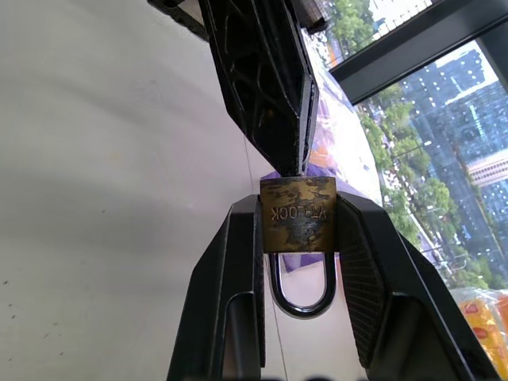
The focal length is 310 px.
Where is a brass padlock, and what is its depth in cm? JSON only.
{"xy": [298, 215], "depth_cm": 9.4}
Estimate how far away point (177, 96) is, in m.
0.32
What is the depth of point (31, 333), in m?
0.15
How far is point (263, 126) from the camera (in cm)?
9.5
